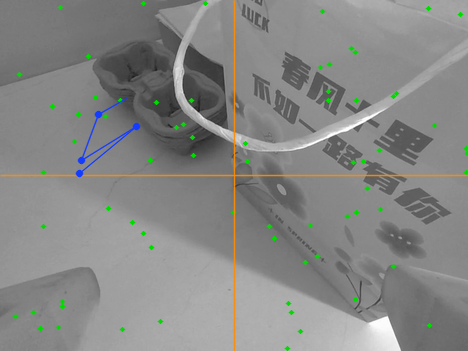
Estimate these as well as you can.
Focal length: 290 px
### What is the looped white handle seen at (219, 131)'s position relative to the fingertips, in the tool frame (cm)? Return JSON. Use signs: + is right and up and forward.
{"right_cm": -0.7, "up_cm": 4.1, "forward_cm": 3.2}

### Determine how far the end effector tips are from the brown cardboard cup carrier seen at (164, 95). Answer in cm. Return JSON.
{"result_cm": 33.9}

